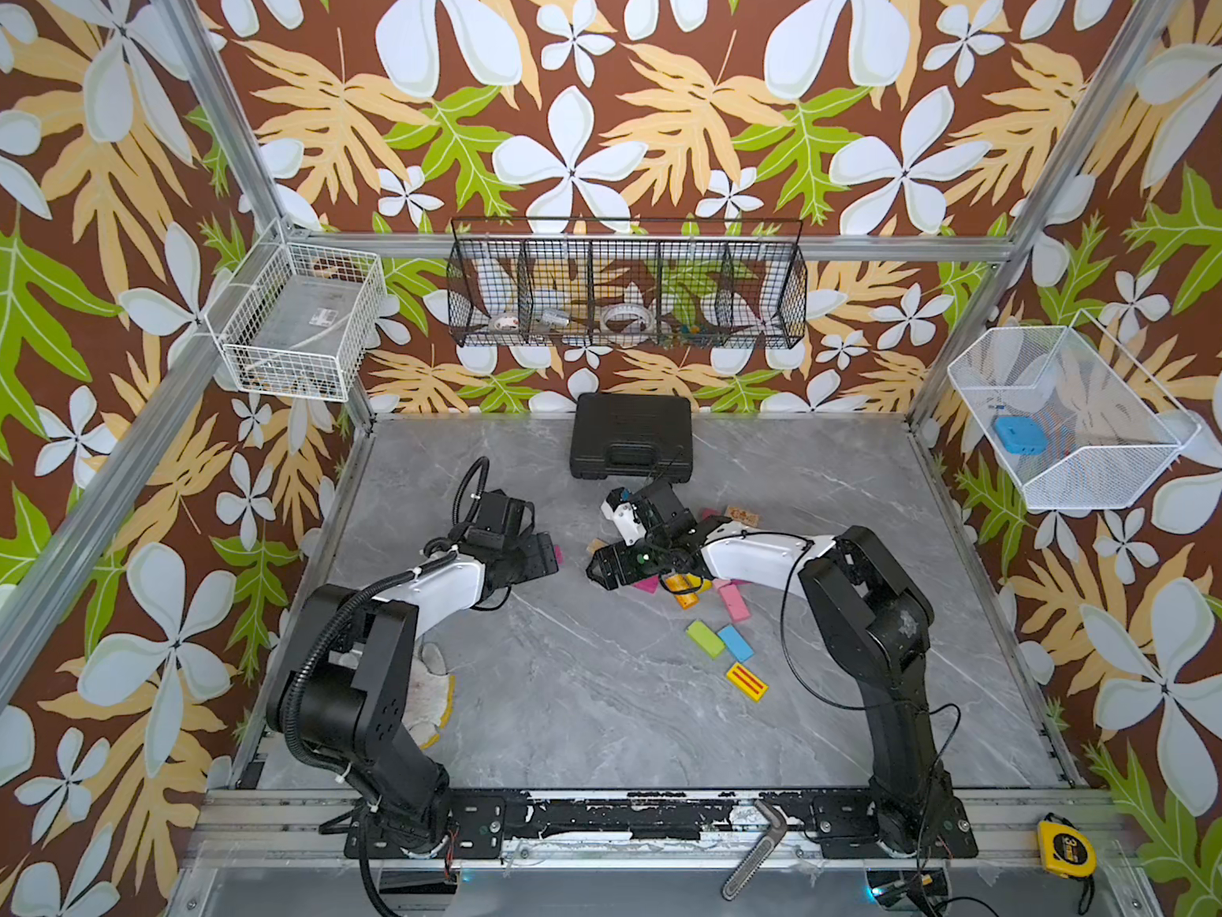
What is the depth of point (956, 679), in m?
0.886
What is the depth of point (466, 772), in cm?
80.3
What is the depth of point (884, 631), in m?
0.543
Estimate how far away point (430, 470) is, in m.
1.146
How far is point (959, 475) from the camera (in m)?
1.130
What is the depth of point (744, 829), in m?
0.766
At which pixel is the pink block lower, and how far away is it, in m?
(738, 610), 0.942 m
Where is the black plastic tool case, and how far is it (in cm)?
(645, 436), 114.4 cm
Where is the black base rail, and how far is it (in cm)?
(843, 825), 75.6 cm
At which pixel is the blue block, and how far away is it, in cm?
(742, 650), 90.6 cm
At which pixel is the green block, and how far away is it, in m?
(702, 636), 0.917 m
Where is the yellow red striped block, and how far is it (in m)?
(757, 688), 0.872 m
